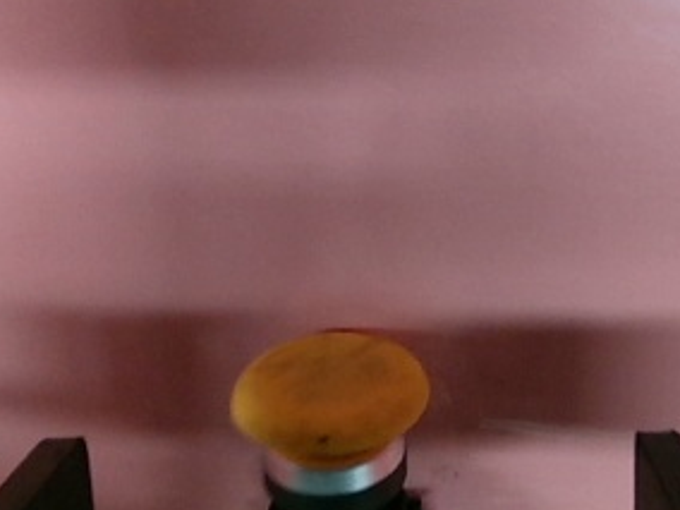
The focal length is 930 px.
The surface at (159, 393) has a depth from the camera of 0.223 m.
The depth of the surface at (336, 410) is 0.191 m.
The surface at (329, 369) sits 0.200 m from the camera.
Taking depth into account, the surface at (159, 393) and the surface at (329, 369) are 0.046 m apart.
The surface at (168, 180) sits 0.205 m from the camera.
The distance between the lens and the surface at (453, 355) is 0.207 m.
